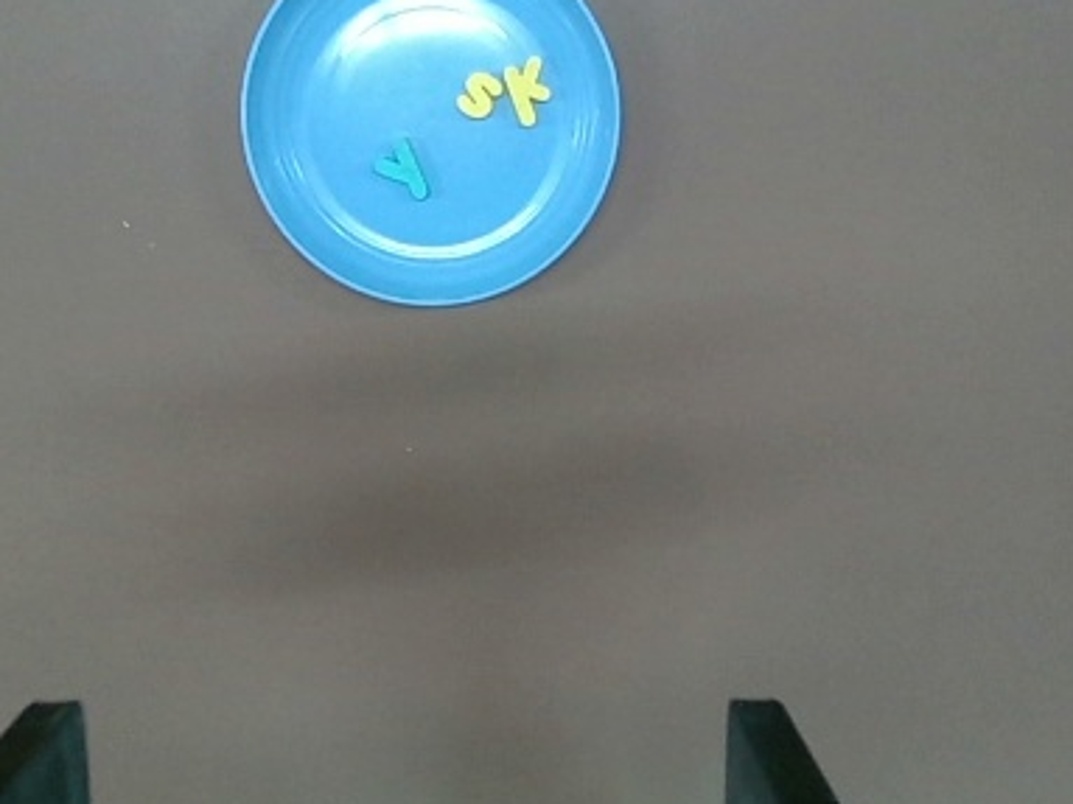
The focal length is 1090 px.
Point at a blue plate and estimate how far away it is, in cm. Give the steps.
Position in the image: (430, 99)
Edges: (242, 114), (620, 114)
Span in pixels = 620 − 242 = 378 px
Actual span ≈ 19.8 cm
Depth = focal length × actual span / span in pixels = 1090 × 19.8 / 378 = 57.1 cm
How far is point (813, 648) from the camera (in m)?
0.664
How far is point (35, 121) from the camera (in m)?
0.586
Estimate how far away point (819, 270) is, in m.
0.613
